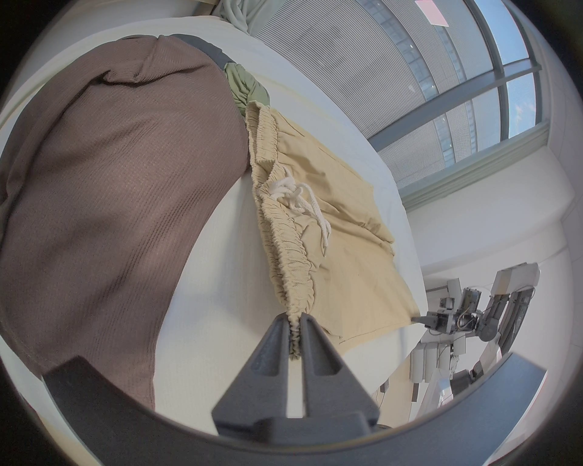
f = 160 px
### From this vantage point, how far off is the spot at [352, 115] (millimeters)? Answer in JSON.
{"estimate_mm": 1081}

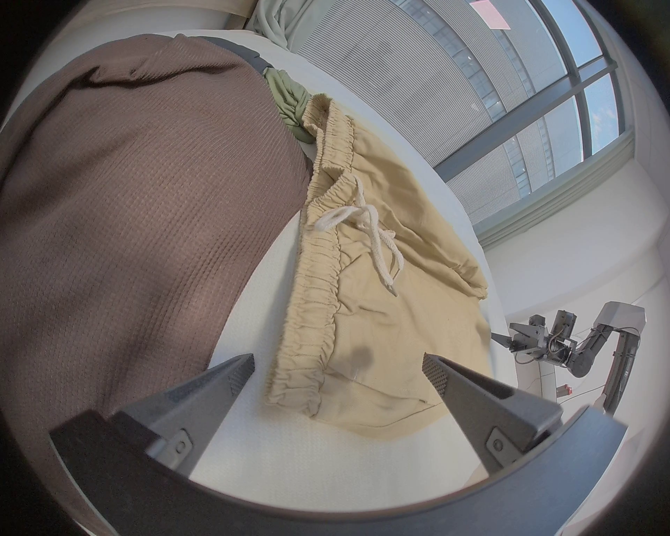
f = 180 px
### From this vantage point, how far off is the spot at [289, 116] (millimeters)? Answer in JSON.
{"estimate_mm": 178}

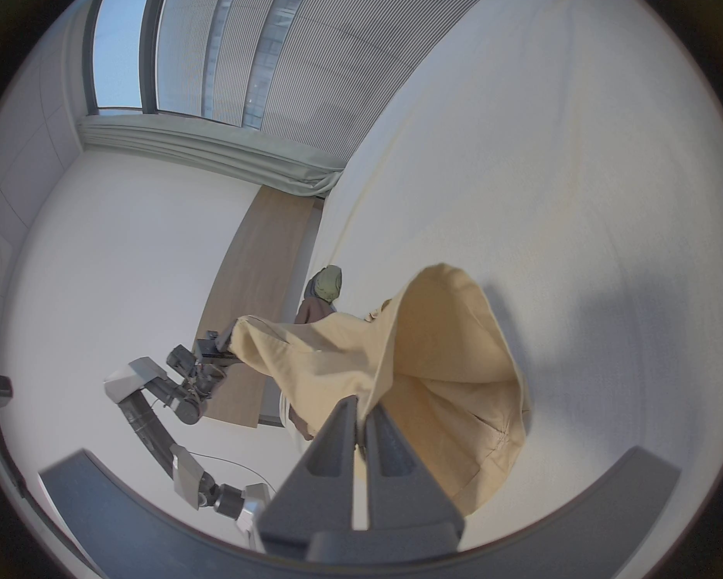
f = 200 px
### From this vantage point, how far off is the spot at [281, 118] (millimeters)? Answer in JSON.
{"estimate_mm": 941}

